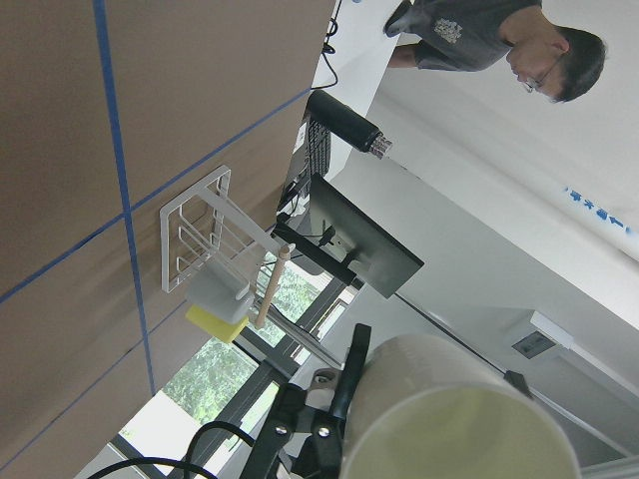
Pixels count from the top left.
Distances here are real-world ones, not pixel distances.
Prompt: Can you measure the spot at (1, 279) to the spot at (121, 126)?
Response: ~193 millimetres

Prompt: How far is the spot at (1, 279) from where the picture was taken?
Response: ~458 millimetres

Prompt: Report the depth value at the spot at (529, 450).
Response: ~188 millimetres

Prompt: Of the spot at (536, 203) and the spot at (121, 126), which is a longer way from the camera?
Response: the spot at (536, 203)

